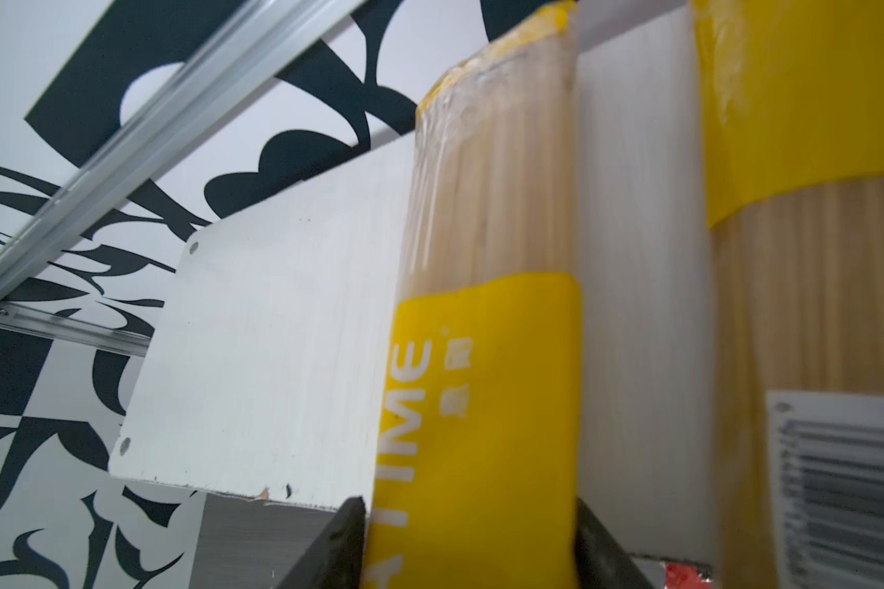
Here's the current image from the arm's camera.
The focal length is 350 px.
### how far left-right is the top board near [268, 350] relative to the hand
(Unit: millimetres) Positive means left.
+117

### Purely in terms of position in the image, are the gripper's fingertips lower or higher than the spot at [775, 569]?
higher

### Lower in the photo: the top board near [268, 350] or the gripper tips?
the gripper tips

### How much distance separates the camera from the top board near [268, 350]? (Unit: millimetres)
214

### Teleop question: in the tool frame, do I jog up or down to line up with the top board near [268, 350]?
down

